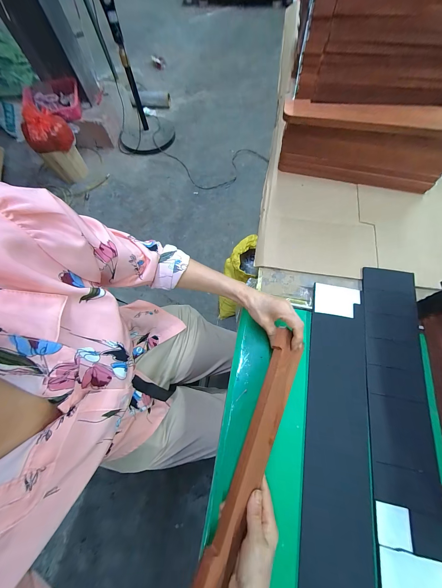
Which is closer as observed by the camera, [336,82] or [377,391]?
[377,391]

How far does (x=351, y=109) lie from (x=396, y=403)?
1.838ft

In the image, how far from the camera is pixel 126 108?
1.774 m

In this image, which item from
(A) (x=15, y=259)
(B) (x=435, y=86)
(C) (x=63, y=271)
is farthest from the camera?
(B) (x=435, y=86)

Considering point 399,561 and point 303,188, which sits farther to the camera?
point 303,188

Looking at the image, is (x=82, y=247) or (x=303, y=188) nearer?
(x=82, y=247)

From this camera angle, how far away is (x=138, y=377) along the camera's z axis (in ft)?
1.332

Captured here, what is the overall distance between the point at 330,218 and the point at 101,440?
1.865 ft

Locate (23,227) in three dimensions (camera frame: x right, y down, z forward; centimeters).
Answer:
(-16.2, -5.5, 17.7)

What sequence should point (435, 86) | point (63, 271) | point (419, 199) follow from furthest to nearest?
point (419, 199) → point (435, 86) → point (63, 271)

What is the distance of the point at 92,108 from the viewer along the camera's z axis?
151.4 centimetres

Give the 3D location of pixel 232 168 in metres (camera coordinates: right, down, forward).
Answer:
(0.086, -0.909, 1.561)

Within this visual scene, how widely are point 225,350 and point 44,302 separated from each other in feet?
1.474

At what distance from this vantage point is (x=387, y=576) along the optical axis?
289mm

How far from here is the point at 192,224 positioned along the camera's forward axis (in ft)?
4.525

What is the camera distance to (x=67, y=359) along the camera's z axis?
0.576 feet

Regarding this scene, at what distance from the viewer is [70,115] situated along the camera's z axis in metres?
1.472

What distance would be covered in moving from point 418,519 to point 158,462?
0.432 meters

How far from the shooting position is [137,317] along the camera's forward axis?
50.2cm

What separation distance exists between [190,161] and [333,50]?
4.559 feet

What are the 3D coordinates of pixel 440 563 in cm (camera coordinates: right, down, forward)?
(29.7, 36.4, 29.1)

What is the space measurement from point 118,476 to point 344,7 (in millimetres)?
1476

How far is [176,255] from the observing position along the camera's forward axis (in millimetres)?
374
